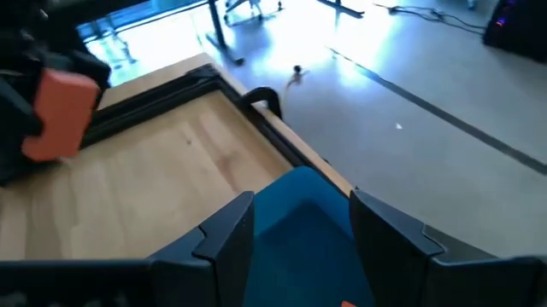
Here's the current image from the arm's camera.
My fingers vs the orange block at 67,92: how far apart, left to right? [millimeters]
=> 160 mm left
What's the camera depth reading for the orange block at 67,92? [millimeters]
=> around 195 mm
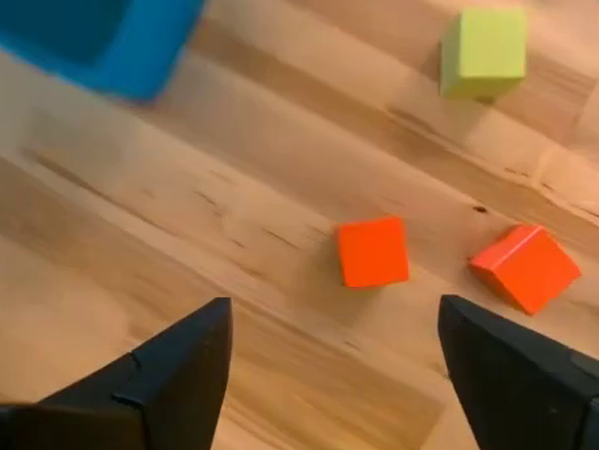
My fingers vs the orange block at 525,267: how far apart, left to right? [millimeters]
=> 94 mm right
What's the camera depth reading for the orange block at 525,267? [millimeters]
=> around 196 mm
